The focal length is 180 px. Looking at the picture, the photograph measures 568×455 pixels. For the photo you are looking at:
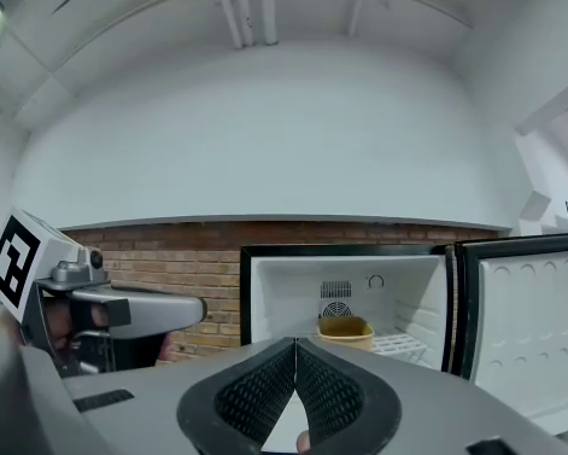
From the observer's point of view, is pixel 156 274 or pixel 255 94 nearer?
pixel 156 274

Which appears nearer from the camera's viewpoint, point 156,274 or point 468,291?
point 468,291

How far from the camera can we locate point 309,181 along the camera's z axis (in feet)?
2.704

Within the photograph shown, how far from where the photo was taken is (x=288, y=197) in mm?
809

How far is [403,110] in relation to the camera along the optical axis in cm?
93.4

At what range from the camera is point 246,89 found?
0.985 meters

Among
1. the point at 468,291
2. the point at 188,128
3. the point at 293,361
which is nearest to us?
the point at 293,361

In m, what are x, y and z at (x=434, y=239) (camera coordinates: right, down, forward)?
(0.873, 0.052, 0.853)

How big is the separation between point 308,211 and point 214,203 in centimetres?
42.7

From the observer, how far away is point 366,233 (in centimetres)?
88.0

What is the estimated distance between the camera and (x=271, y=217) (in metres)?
0.820

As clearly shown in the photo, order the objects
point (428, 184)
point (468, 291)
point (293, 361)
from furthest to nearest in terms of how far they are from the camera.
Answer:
point (428, 184)
point (468, 291)
point (293, 361)

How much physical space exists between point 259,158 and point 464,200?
3.893 ft

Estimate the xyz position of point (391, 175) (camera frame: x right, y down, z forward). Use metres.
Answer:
(0.539, -0.276, 0.825)

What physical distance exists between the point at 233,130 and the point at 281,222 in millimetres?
550

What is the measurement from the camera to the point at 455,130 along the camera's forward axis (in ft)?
2.957

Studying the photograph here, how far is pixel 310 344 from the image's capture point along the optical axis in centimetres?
9.1

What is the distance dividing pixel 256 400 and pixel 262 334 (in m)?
0.302

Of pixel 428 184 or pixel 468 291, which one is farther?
pixel 428 184

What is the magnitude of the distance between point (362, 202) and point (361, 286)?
44.8 centimetres

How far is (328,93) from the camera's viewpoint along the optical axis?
3.152 ft

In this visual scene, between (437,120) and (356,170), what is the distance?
84.1 cm

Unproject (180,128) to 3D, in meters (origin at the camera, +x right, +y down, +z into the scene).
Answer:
(-0.601, -0.576, 0.937)
